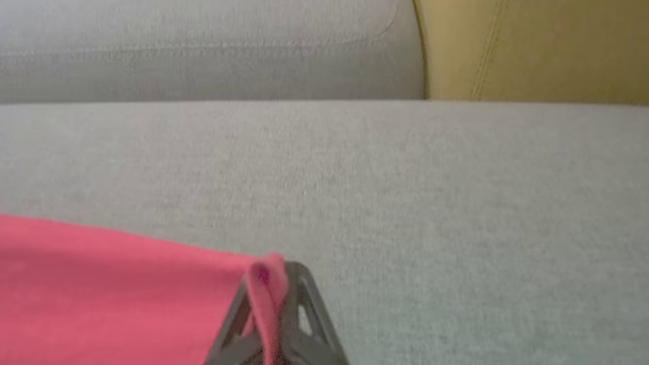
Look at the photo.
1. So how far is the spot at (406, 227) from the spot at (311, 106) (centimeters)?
Around 12.4 cm
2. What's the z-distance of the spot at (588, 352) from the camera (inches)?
Around 6.3 in
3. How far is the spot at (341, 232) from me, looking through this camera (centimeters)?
Around 19.9 cm
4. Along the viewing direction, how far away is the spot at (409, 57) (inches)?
Around 18.7 in
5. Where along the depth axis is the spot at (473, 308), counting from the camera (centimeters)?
Around 17.2 cm
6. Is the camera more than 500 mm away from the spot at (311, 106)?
No
